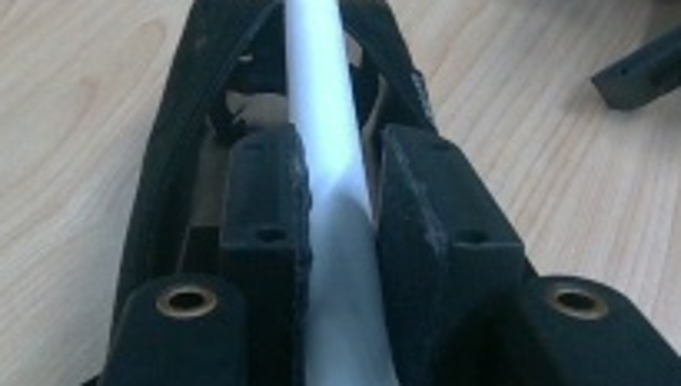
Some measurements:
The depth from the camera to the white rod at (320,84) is 6.3 in.
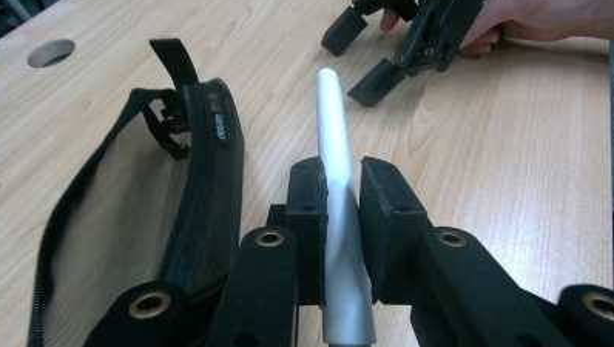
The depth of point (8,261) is 8.8 in.
